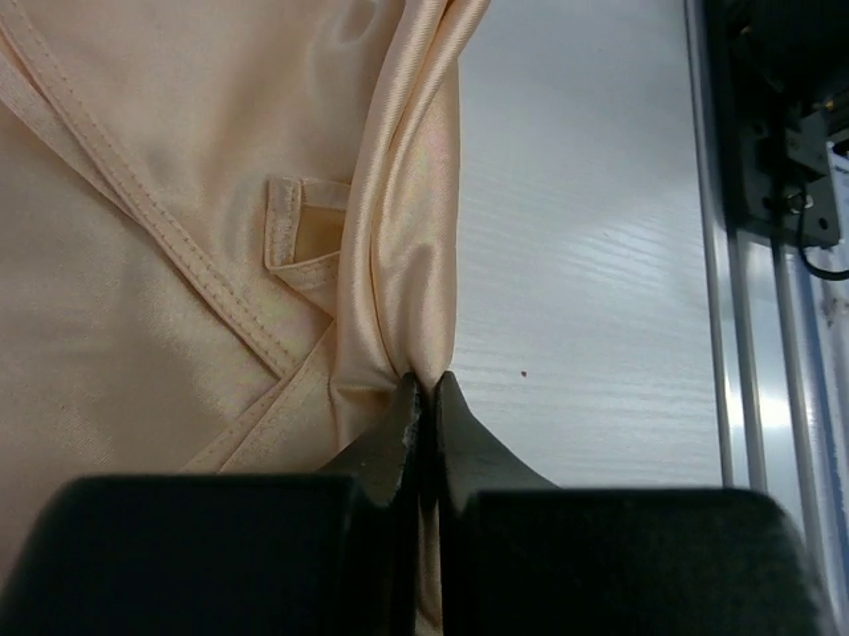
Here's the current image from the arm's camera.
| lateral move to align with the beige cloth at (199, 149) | Left: 65 mm. |
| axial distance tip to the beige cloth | 51 mm. |
